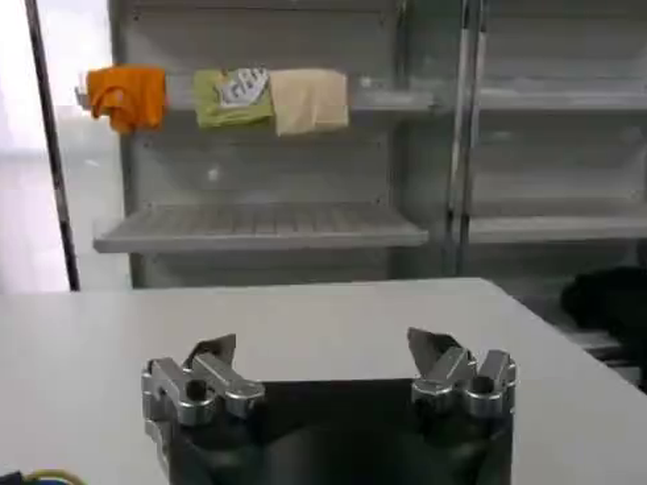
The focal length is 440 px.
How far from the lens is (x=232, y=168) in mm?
1486

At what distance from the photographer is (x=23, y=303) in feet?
1.90

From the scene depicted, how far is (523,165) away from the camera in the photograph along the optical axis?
1.59 meters

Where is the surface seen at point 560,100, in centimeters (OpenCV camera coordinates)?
(63.5, -37.9, 118.1)

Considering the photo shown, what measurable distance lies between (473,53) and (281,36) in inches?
26.78

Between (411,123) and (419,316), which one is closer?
(419,316)

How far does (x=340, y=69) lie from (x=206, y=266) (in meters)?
0.82

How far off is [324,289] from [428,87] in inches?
32.59

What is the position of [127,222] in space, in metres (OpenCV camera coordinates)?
(-0.596, -0.061, 1.307)

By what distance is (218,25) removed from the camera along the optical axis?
1403 millimetres

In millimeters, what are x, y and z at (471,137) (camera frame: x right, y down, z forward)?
(356, -253, 1066)

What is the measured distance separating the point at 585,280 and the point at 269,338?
1378 millimetres

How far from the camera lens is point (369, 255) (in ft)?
5.15

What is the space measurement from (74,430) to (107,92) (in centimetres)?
92.8

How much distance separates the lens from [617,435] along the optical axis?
0.34 meters

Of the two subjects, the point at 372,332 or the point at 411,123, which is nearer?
the point at 372,332

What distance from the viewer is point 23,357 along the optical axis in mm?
443

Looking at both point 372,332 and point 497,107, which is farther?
point 497,107

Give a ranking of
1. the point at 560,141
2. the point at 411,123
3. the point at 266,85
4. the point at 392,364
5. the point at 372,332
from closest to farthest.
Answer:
the point at 392,364 < the point at 372,332 < the point at 266,85 < the point at 411,123 < the point at 560,141

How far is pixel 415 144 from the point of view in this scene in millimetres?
1377

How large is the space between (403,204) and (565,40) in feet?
2.61

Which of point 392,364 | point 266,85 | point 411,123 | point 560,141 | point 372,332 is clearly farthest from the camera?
point 560,141

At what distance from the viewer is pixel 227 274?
5.054ft
